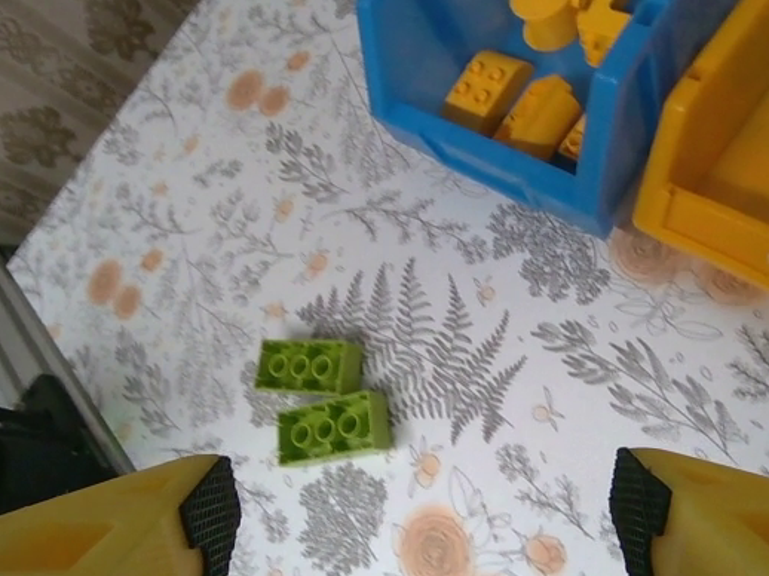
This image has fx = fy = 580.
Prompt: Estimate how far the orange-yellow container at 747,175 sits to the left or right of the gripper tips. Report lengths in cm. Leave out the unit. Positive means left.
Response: -16.7

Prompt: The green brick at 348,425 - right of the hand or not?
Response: no

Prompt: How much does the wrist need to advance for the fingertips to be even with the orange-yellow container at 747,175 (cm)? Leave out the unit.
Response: 21.0

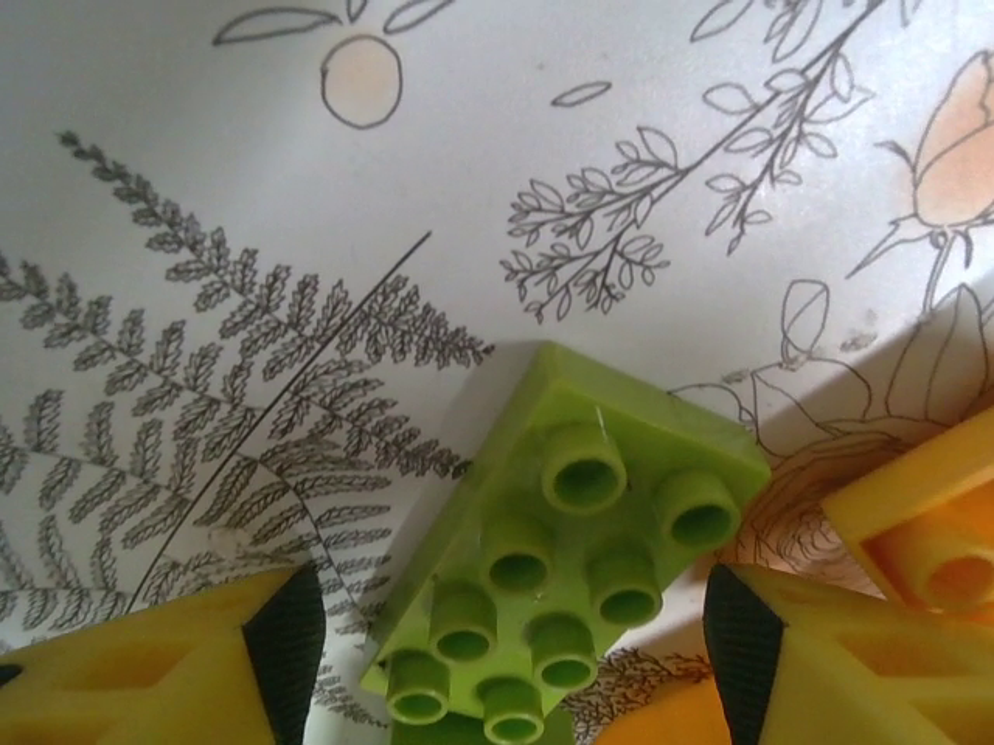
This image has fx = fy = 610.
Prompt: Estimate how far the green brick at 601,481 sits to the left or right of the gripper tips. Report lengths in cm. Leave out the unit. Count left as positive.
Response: -1.0

